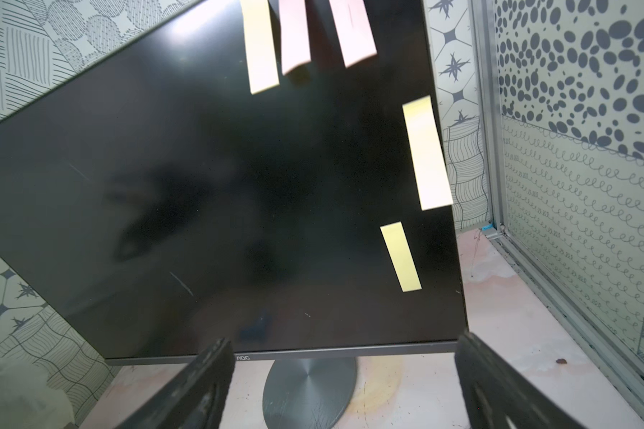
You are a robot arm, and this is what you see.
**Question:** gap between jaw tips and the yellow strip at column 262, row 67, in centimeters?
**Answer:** 15.2 centimeters

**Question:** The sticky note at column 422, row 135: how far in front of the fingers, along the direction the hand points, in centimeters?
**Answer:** 11.3 centimeters

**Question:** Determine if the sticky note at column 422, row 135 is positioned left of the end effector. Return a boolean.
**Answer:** False

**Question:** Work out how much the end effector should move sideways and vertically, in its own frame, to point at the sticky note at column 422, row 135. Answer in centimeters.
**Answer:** 5.6 centimeters to the right, 5.5 centimeters up

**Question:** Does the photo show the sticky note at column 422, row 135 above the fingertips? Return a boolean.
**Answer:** True

